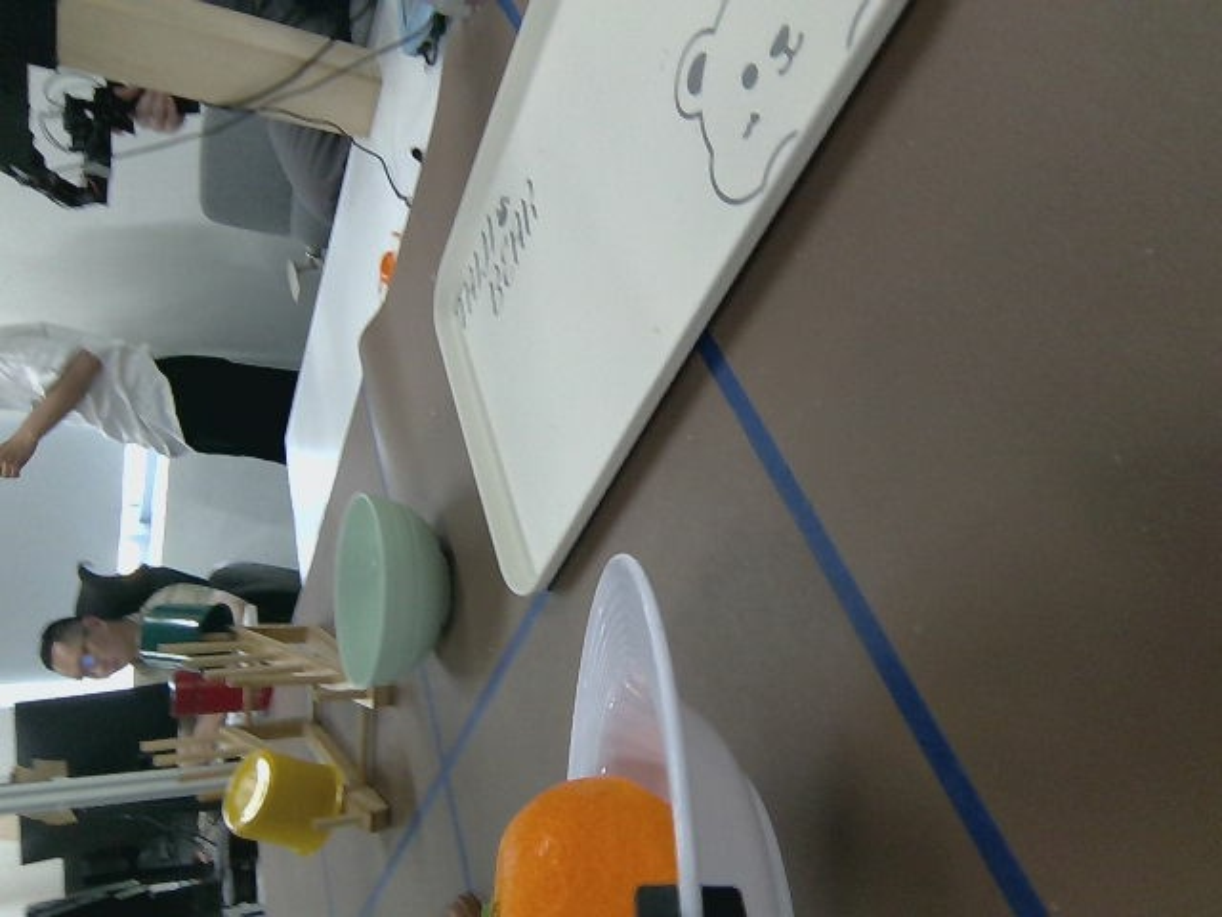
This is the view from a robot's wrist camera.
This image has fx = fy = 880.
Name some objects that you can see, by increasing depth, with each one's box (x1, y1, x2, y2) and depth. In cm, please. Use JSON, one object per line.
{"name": "orange fruit", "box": [493, 776, 678, 917], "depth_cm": 20.1}
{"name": "white rectangular tray", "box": [435, 0, 905, 594], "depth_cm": 41.9}
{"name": "light green bowl", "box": [334, 493, 451, 688], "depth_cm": 56.3}
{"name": "yellow mug", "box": [221, 749, 344, 856], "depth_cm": 70.7}
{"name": "dark green mug", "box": [139, 604, 233, 663], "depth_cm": 89.5}

